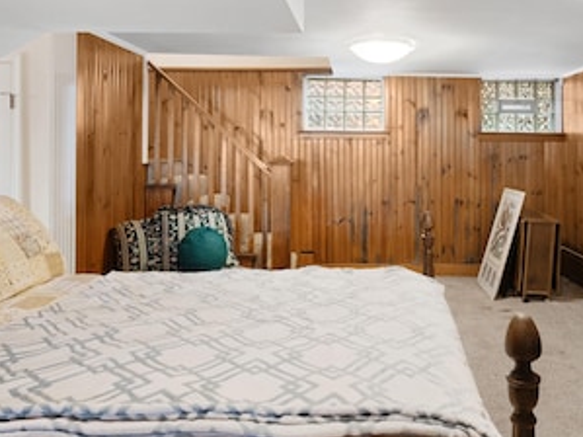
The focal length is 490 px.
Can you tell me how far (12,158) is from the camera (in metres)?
3.10

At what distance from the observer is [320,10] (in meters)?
2.90

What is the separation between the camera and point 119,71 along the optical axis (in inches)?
157

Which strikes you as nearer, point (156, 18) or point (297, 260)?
point (156, 18)

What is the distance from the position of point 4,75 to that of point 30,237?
1048 mm

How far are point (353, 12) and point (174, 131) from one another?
7.20 ft

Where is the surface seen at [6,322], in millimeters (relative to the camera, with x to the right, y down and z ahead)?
(-954, 342, 2009)

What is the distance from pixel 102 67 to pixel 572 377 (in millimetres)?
3714

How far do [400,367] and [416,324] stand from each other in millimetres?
370

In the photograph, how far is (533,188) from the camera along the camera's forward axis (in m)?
5.04

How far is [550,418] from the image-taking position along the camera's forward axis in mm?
2436

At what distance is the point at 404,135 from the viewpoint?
519cm

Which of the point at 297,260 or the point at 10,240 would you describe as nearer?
the point at 10,240

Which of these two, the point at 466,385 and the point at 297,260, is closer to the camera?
the point at 466,385

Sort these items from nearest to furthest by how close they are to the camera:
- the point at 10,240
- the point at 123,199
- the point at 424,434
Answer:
the point at 424,434 → the point at 10,240 → the point at 123,199

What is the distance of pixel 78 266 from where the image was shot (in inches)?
138

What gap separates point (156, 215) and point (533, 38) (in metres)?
3.20

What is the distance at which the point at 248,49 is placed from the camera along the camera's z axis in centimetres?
417

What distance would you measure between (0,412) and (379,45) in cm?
279

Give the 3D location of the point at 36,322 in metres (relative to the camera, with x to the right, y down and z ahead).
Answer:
(-0.81, 0.33, 1.88)

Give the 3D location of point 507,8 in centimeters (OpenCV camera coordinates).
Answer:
(132, -127, 267)

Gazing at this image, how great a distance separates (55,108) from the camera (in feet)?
10.6

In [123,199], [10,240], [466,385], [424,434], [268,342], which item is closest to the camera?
[424,434]
